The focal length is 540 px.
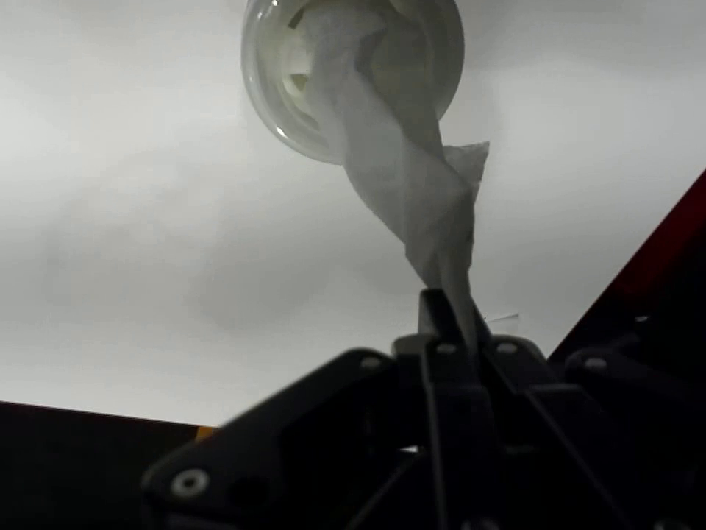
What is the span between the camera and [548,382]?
11.1cm

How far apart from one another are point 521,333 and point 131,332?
50.4 cm

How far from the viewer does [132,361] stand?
68.8 centimetres

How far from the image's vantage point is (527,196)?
1.929 ft

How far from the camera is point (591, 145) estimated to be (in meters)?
0.55

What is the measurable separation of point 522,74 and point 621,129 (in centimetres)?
12.8

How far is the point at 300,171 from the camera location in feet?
1.77

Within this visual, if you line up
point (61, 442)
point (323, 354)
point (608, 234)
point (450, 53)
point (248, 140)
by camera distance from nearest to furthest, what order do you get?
point (450, 53)
point (248, 140)
point (608, 234)
point (323, 354)
point (61, 442)

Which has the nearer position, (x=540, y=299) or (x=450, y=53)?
(x=450, y=53)

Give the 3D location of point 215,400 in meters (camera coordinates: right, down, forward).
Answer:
(-0.193, 0.191, 0.753)

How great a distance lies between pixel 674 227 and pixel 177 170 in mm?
1736

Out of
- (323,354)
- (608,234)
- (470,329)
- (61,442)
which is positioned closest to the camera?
(470,329)

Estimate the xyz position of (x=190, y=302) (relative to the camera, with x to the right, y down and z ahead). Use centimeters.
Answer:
(-19.2, 4.5, 63.6)

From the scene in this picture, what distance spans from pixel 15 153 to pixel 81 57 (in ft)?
0.40

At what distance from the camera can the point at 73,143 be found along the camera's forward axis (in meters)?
0.50

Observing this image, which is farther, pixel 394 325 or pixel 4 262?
pixel 394 325

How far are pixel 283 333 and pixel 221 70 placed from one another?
0.34 metres

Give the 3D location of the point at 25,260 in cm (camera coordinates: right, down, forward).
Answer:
(-35.3, -0.4, 57.7)

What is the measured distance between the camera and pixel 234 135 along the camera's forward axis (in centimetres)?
50.9

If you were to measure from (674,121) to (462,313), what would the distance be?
517 mm

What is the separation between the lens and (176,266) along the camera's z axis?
1.972 ft

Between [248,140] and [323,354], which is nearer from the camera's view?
[248,140]

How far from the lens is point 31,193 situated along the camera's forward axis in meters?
0.53
